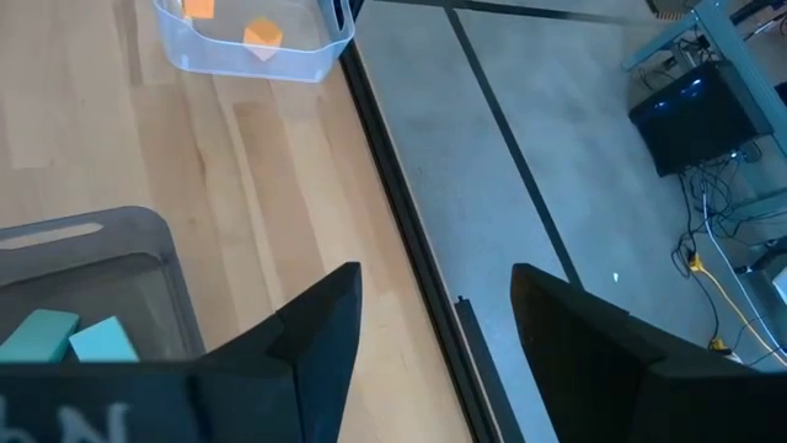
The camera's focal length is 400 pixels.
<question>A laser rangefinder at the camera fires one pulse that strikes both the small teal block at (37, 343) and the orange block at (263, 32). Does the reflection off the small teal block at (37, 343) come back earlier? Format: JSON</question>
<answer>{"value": "yes"}</answer>
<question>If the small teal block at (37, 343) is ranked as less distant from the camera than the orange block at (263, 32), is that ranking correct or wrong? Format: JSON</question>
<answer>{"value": "correct"}</answer>
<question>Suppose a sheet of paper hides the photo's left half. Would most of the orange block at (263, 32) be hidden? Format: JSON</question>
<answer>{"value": "yes"}</answer>
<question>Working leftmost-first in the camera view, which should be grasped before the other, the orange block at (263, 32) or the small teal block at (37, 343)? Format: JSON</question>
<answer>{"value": "the small teal block"}</answer>
